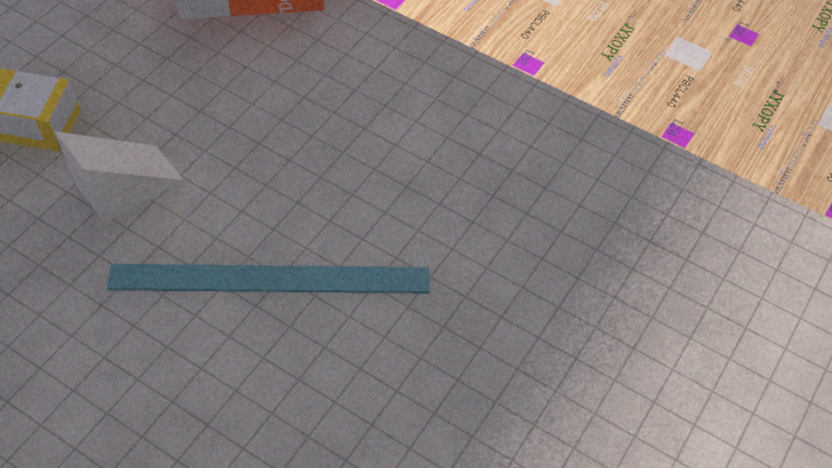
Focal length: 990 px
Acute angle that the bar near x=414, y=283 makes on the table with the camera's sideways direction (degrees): 1°
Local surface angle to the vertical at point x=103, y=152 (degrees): 47°
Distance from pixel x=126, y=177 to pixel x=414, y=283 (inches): 8 inches
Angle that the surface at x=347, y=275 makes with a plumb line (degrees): 90°
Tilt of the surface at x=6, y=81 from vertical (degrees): 90°
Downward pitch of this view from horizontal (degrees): 55°
